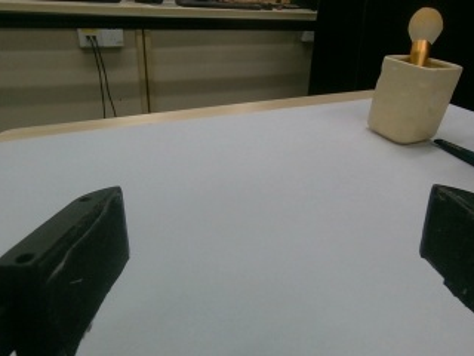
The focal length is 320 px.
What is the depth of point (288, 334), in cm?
20.1
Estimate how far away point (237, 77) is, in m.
1.758
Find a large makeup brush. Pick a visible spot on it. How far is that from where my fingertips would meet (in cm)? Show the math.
Where the fingertips would meet: at (269, 199), depth: about 11.4 cm
Large makeup brush: at (425, 25), depth: about 45.0 cm
Ahead = object depth - fingertip depth = 45.0 - 11.4 = 33.6 cm
Right of the fingertips: about 25.0 cm
Down from the fingertips: about -22.2 cm
Total distance = sqrt(ahead^2 + right^2 + down^2) = sqrt(33.6^2 + 25.0^2 + (-22.2)^2) = 47.4 cm
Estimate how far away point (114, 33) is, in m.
1.339
